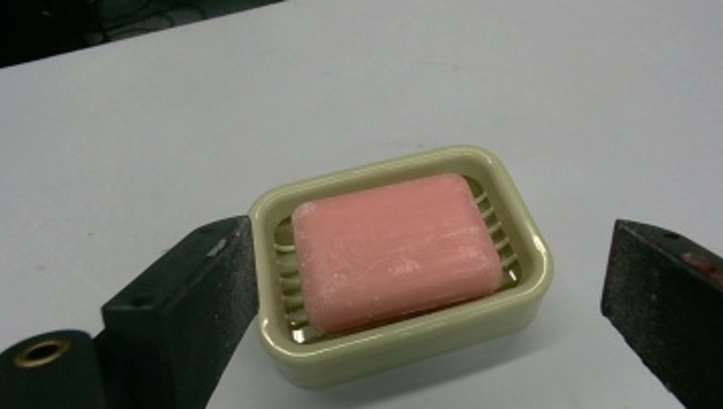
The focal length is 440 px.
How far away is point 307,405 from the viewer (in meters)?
0.18

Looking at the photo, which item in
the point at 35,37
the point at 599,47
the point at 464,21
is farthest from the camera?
the point at 35,37

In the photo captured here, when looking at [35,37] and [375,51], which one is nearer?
[375,51]

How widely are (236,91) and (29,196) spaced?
13.2 centimetres

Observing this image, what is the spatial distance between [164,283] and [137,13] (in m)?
1.92

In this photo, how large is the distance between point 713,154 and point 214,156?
0.953ft

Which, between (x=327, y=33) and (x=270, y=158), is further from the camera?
(x=327, y=33)

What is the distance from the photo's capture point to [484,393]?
17.8 cm

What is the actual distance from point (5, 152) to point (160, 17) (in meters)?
1.59

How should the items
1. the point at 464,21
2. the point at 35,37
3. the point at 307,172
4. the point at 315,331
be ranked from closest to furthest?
the point at 315,331, the point at 307,172, the point at 464,21, the point at 35,37

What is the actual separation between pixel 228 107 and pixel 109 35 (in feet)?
5.33

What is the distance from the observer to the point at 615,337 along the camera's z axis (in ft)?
0.61

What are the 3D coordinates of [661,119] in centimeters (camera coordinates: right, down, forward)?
(18.3, -5.2, 25.7)

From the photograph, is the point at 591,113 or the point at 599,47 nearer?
the point at 591,113

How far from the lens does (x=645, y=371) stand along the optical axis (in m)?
0.18

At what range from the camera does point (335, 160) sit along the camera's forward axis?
0.840ft

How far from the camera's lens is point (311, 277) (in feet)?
0.55

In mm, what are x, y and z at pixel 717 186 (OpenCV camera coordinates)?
(195, -10, 227)

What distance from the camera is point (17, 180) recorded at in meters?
0.26

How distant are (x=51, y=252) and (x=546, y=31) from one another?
340 millimetres

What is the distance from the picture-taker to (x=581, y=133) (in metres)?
0.25

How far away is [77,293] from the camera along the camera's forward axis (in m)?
0.22

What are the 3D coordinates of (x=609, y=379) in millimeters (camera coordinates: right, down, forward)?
(105, 75, 177)
